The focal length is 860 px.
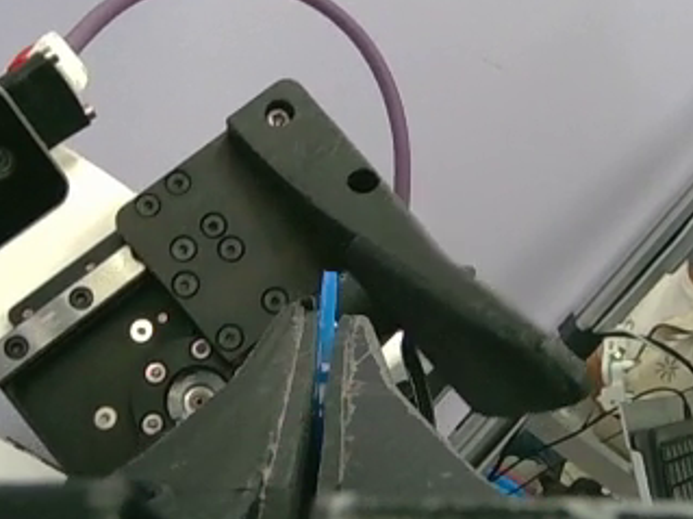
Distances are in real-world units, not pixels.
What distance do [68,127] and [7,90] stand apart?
19mm

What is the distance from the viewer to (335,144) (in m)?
0.215

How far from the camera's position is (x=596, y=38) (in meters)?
0.726

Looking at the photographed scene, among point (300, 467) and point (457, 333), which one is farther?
point (457, 333)

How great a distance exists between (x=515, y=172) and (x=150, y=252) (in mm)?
587

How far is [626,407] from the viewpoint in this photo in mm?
698

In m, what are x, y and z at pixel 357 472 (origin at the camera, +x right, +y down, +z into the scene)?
(0.001, 0.020, 0.080)

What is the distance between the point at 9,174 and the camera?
0.747 feet

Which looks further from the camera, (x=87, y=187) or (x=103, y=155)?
(x=103, y=155)

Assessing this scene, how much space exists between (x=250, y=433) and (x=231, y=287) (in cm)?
13.2

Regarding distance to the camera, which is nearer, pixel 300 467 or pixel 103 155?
pixel 300 467

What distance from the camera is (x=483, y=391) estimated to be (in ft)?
0.626

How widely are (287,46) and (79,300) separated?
0.540m

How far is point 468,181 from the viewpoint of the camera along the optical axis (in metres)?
0.773

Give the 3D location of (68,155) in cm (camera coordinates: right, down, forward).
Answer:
(-7.9, -3.0, 24.3)

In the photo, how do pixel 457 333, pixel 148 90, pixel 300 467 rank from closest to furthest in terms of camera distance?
pixel 300 467
pixel 457 333
pixel 148 90

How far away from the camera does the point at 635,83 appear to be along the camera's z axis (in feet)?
2.427

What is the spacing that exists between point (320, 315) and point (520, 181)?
65.6 cm

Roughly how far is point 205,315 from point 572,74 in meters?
0.594

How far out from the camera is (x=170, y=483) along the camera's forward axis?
0.255 ft

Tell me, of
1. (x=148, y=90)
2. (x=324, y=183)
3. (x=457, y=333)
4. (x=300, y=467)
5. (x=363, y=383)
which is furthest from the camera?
(x=148, y=90)

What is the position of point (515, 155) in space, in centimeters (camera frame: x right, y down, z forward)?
(15.2, -9.4, 76.3)

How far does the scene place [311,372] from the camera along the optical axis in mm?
112
